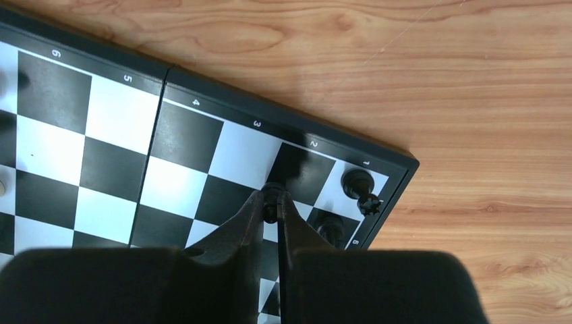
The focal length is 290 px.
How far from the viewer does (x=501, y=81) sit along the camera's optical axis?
0.161m

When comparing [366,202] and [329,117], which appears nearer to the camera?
[366,202]

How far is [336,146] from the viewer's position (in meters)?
0.155

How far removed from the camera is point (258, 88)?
15.7 centimetres

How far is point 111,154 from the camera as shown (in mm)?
152

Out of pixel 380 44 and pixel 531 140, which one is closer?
pixel 380 44

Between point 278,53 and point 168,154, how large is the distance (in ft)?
0.257

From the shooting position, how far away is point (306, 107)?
16.2 centimetres

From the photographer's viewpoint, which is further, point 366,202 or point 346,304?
point 366,202

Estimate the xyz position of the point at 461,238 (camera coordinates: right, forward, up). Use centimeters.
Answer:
(12.7, 20.6, -5.6)

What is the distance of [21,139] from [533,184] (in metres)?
0.303

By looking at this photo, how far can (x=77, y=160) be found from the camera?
0.501ft

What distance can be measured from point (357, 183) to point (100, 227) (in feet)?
0.495

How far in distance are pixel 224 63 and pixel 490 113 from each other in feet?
0.508

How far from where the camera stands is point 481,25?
0.148m

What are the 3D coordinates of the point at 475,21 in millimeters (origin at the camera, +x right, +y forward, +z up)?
(98, 147, 71)

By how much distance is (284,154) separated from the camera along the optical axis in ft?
0.512

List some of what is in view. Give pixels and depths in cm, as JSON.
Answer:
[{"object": "board", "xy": [114, 148], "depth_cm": 15.1}]
